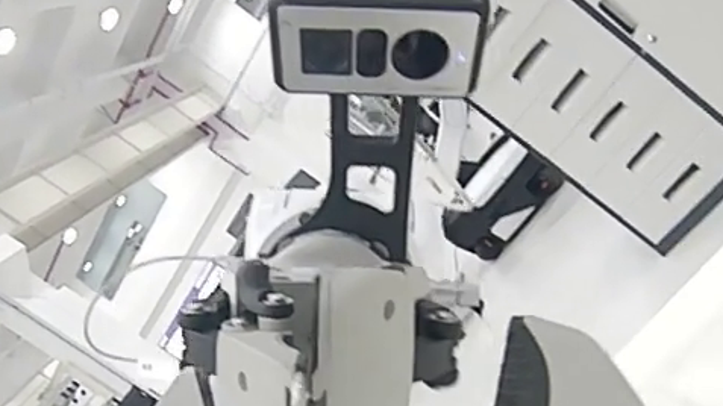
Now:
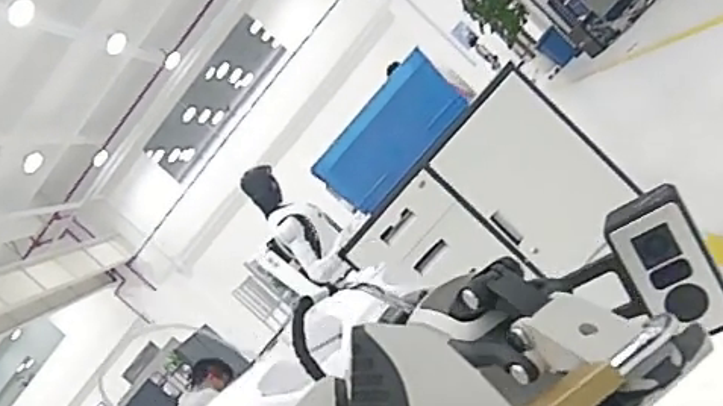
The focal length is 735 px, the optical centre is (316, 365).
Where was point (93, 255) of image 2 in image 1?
[182, 110]
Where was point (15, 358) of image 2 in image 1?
[124, 223]
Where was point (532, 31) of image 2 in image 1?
out of view
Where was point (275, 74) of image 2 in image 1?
out of view
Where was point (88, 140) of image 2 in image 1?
out of view
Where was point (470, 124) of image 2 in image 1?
out of view
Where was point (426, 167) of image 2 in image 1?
out of view
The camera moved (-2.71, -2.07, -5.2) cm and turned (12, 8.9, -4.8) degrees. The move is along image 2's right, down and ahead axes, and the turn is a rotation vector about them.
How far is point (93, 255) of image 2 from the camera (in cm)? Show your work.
Same point in image 1: (182, 110)
Lens distortion: small
With the camera's turn undone = (182, 110) rotated by (-12, -8.9, 4.8) degrees = (85, 252)
Disparity in x = 85 - 93 = -8 px, too small to triangulate
Depth ≈ 599.4 cm
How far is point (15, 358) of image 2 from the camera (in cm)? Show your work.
Same point in image 1: (124, 223)
Lens distortion: small
With the camera's turn undone = (124, 223) rotated by (-12, -8.9, 4.8) degrees = (8, 355)
Disparity in x = 8 - 15 = -7 px, too small to triangulate
Depth ≈ 556.2 cm
